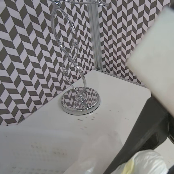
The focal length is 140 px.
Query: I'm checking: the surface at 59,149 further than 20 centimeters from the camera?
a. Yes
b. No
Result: a.
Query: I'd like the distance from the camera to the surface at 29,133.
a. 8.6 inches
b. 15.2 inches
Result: b.
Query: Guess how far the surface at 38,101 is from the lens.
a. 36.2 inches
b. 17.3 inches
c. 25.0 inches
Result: c.
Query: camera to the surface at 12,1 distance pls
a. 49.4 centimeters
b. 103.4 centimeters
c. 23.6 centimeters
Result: a.
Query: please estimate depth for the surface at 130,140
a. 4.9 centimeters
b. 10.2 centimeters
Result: b.
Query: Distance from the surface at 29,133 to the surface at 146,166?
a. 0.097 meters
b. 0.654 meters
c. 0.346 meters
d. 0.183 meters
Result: c.
